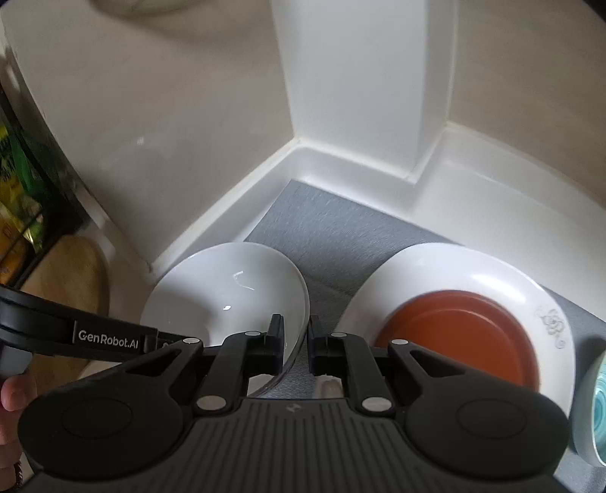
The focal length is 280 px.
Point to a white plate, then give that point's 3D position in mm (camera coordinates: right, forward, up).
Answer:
[454,265], at (133, 212, -11)

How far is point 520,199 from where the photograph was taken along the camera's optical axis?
0.29 metres

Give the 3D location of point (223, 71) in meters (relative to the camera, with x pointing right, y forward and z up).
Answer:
(-0.063, 0.198, 0.154)

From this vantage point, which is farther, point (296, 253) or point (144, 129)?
point (296, 253)

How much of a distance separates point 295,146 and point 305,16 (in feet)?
0.51

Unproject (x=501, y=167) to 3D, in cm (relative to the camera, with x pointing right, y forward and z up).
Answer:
(27.8, 29.7, 11.6)

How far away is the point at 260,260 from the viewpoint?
177 mm

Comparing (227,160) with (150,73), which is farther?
(227,160)

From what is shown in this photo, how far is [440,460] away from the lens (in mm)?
35

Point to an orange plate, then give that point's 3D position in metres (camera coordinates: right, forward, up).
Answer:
(454, 334), at (0.128, 0.196, -0.066)

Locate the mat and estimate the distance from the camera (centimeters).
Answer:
(322, 227), 28.5 centimeters

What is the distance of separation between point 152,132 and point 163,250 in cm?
10.8

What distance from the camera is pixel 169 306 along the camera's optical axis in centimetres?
17.3

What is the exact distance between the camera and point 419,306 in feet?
0.69

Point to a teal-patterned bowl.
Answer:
[595, 398]

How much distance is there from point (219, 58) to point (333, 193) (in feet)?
0.61

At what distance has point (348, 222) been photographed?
0.28 metres

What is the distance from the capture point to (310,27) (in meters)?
0.20

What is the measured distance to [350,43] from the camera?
0.19 m

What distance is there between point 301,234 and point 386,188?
103mm

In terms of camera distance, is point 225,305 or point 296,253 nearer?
point 225,305

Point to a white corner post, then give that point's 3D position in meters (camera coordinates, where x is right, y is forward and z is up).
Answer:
(360, 94), at (0.059, 0.229, 0.147)

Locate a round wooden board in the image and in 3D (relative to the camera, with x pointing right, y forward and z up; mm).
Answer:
(72, 273), at (-313, 298, -29)
